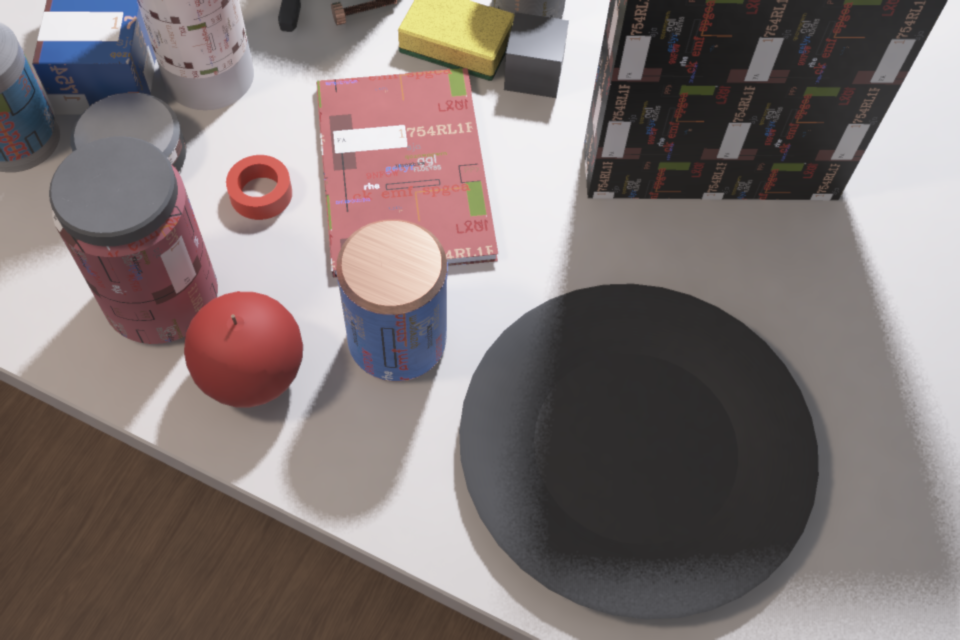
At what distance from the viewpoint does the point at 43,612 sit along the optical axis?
1.562 m

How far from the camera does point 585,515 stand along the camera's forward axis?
762 mm

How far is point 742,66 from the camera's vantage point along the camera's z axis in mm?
758

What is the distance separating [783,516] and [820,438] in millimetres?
76

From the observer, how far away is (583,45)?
974 millimetres

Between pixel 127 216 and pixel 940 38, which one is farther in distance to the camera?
pixel 940 38

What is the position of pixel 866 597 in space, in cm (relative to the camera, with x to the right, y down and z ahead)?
(26.1, 18.7, 74.4)

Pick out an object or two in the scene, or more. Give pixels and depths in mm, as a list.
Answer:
- bolt (356, 9): 971 mm
- book (406, 160): 894 mm

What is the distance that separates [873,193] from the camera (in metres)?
0.906

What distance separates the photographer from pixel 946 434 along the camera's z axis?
0.804 meters

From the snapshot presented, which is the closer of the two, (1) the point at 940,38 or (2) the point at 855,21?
(2) the point at 855,21

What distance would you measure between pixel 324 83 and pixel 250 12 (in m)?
0.116

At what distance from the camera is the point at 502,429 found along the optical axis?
0.783 m

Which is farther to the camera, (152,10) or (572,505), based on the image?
(152,10)

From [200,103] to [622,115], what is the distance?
0.357 m

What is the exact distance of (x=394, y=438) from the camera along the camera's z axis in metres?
0.789

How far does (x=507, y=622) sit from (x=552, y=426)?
5.64 inches

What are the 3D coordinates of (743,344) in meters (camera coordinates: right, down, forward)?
(0.196, 0.018, 0.818)
